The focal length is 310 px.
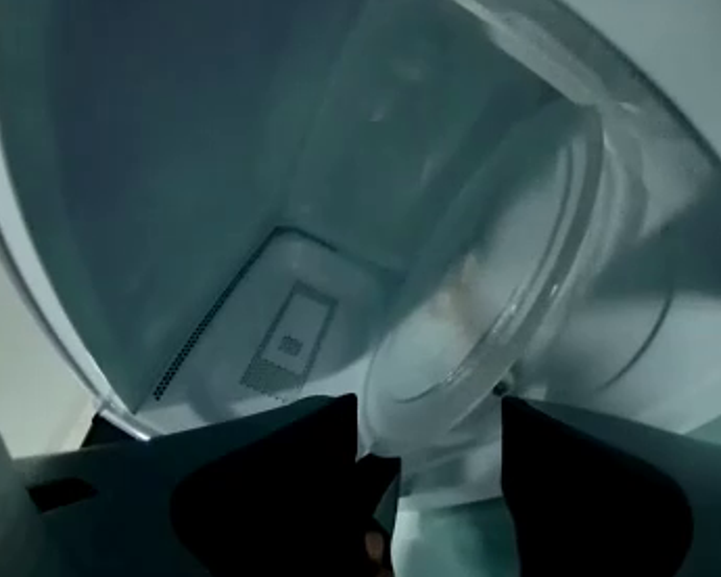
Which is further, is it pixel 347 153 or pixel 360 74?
pixel 347 153

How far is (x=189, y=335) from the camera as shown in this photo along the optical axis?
0.285 metres

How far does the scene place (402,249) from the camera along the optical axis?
1.318 feet

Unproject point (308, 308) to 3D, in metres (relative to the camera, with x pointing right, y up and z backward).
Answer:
(-0.061, -0.023, -0.375)

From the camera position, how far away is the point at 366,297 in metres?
0.403

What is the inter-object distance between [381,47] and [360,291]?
27.7 centimetres

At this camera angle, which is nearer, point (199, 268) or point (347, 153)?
point (199, 268)

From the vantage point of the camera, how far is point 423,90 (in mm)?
259

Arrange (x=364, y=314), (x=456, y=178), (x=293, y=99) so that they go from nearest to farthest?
(x=293, y=99) → (x=456, y=178) → (x=364, y=314)

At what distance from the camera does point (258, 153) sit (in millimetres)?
256

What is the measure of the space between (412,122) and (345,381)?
0.278m

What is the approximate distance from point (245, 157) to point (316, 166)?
0.117 m

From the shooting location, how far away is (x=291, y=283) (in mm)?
381

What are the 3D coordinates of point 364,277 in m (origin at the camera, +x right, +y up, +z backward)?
(0.005, 0.015, -0.414)

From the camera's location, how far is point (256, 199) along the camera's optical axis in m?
0.304

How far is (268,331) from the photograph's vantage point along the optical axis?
0.339 m

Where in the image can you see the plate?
(490, 274)

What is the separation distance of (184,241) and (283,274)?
15.7 centimetres
